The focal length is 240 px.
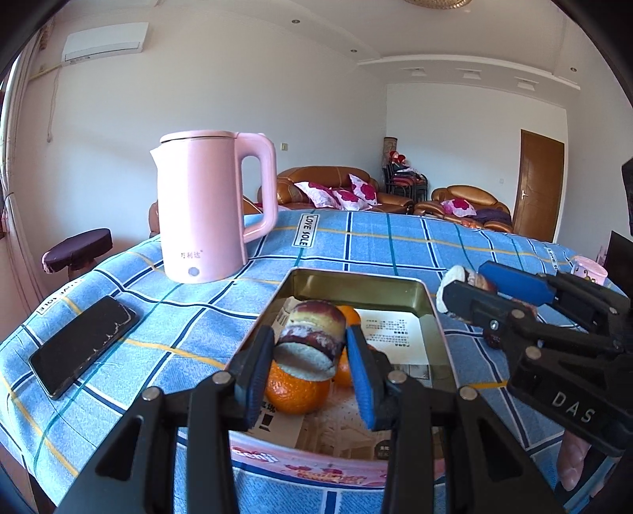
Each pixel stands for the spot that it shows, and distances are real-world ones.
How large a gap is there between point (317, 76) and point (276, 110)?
92.7cm

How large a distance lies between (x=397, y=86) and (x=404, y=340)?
5.099 m

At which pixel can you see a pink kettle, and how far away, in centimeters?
(208, 206), 30.0 centimeters

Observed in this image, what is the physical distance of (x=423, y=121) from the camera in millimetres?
3406

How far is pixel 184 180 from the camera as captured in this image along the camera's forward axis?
0.274 metres

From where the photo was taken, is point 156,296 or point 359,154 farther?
point 359,154

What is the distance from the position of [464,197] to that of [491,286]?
3895mm

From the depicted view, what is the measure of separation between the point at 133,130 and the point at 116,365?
7.164 ft

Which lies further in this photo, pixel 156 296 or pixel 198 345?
pixel 156 296

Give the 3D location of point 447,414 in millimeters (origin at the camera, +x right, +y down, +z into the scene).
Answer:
(46, 48, 60)

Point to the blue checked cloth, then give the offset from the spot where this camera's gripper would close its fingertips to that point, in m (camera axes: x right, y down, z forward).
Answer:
(395,245), offset (0.154, -0.079, 0.280)

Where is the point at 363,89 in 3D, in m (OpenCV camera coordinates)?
(0.915, -3.063, 3.176)

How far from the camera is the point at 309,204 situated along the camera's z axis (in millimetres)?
2319

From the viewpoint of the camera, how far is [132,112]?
1294 millimetres

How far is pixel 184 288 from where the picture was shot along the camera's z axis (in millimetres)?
306

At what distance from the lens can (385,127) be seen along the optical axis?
3.931m

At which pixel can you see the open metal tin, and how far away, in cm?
[358,283], 26.5 cm

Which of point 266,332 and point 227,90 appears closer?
point 266,332

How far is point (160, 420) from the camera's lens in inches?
2.12

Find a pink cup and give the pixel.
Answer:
(589, 269)

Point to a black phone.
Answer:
(80, 349)

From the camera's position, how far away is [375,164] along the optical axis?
394.8 cm
